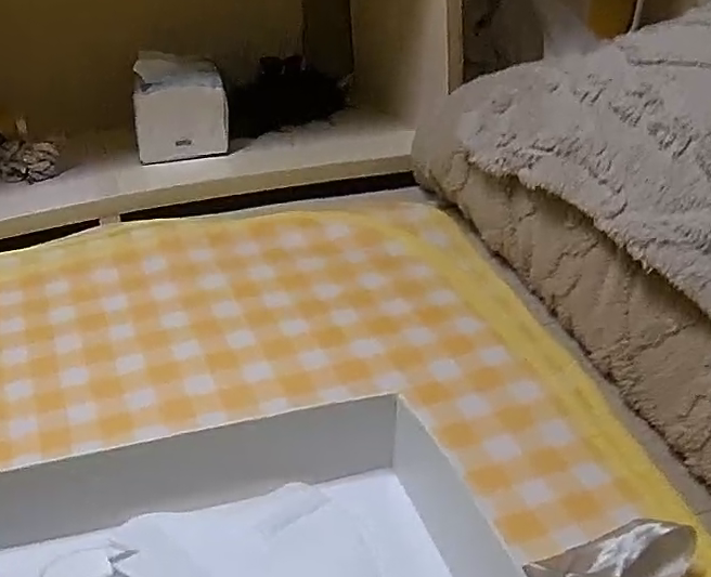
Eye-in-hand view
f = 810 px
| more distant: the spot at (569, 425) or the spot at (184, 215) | spot at (184, 215) |
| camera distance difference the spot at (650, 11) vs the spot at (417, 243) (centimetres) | 22 |
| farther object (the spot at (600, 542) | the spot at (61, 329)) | spot at (61, 329) |
